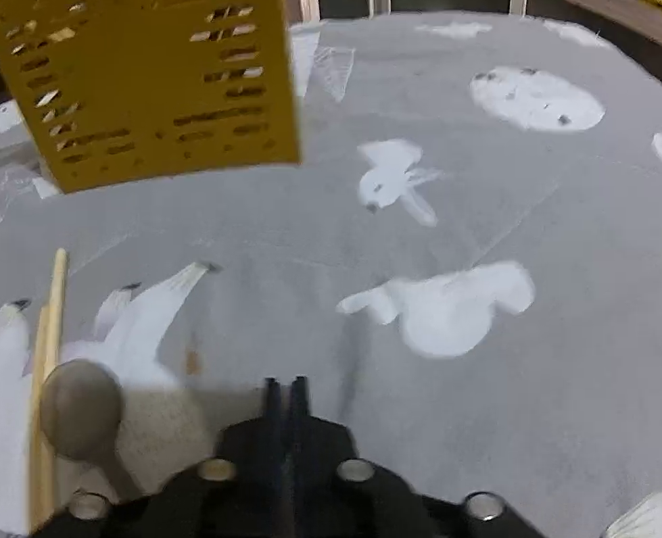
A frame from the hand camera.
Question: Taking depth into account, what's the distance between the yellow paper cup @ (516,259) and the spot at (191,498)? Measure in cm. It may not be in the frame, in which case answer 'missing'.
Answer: missing

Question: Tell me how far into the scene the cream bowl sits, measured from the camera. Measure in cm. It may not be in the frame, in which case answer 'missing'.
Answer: missing

